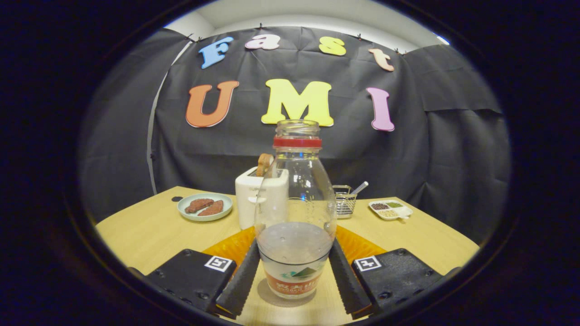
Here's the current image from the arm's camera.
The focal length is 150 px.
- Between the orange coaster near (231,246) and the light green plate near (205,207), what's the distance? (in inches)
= 16.8
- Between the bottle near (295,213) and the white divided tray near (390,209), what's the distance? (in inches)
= 20.5
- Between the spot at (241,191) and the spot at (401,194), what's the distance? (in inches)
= 34.5
